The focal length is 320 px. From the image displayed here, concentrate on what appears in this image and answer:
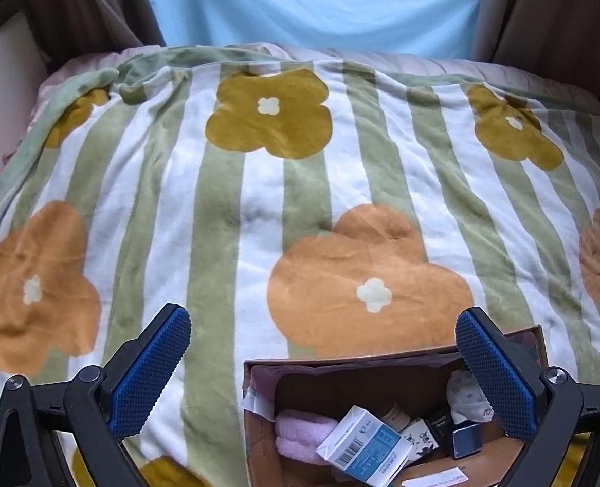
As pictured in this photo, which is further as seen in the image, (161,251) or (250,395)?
(161,251)

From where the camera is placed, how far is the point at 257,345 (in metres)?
0.405

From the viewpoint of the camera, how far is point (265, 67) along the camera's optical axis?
0.696m

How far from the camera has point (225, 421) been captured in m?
0.353

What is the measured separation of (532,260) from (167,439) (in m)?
0.666

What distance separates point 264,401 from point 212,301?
0.571ft

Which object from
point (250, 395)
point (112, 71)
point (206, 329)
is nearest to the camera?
point (250, 395)

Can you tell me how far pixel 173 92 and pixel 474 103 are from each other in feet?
2.513

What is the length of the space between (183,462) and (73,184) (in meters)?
0.489

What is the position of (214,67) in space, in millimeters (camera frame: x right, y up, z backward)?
(-219, 431, -677)

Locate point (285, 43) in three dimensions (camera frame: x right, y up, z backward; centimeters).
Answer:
(-5.6, 64.4, -87.9)

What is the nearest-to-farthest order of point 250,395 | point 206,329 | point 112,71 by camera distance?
point 250,395 < point 206,329 < point 112,71

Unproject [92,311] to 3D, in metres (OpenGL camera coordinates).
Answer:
(-0.322, -0.107, -0.407)

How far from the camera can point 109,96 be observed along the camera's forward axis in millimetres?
586

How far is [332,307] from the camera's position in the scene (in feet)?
1.456

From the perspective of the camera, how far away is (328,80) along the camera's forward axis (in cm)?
70.2

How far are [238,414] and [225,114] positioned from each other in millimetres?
566

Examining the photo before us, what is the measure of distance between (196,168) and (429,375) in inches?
19.91

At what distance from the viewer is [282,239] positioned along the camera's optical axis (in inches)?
19.71

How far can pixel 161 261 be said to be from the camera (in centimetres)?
46.1

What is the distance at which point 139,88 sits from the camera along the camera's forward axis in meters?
0.599
